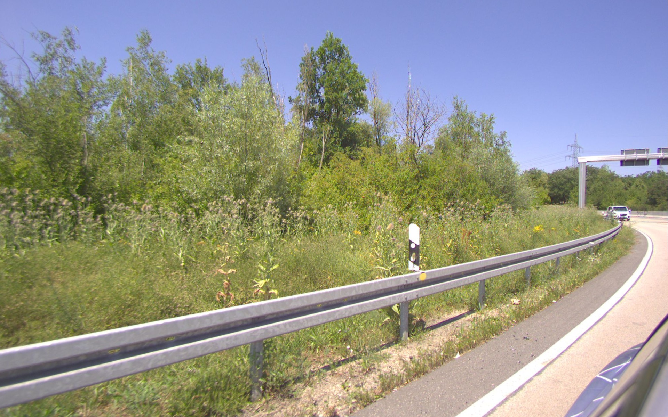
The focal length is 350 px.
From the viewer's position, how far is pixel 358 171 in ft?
56.0

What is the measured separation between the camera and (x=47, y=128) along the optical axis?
9225 mm

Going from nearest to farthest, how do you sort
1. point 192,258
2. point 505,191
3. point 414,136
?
point 192,258
point 414,136
point 505,191

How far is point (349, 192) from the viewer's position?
16.0 m

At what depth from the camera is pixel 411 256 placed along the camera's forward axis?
7111mm

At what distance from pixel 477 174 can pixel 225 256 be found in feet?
73.1

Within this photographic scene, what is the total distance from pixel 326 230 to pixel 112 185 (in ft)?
24.1

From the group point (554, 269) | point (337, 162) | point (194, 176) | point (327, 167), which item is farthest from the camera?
point (327, 167)

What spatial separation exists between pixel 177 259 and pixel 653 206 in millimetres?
100916

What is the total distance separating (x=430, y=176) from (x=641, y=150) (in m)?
34.9

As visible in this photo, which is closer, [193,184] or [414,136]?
[193,184]

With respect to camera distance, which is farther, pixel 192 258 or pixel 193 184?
pixel 193 184

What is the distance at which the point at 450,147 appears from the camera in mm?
32313

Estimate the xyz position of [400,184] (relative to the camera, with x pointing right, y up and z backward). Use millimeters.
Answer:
(3432, 937, -16778)

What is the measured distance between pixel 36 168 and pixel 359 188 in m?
11.9

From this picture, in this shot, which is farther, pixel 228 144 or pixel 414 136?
pixel 414 136

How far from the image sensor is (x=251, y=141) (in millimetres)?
10336

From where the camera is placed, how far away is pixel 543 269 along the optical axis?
808 cm

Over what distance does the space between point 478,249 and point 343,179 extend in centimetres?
997

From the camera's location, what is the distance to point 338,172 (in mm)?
15617

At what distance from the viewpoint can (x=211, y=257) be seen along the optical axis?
616cm

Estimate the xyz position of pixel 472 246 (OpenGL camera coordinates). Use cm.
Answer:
(349, -99, -843)

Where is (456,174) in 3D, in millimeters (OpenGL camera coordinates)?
(8673, 1940, -23476)
